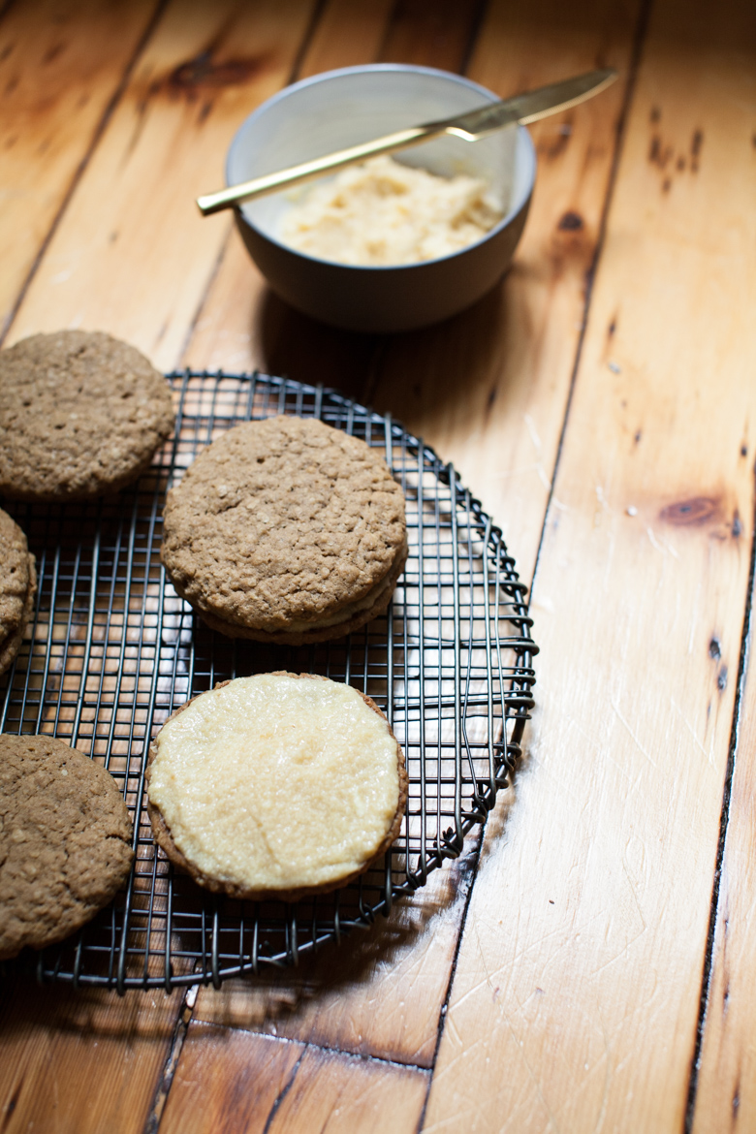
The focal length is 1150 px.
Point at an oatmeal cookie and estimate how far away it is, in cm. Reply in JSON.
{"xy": [286, 532], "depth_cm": 37.4}
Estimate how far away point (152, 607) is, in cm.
39.9
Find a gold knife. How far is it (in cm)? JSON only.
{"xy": [425, 132], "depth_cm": 44.1}
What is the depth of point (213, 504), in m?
0.380
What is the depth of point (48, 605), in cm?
39.4
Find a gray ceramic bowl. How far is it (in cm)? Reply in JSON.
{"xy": [350, 125], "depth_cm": 48.0}
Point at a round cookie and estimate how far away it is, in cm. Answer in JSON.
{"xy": [276, 786], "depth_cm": 34.0}
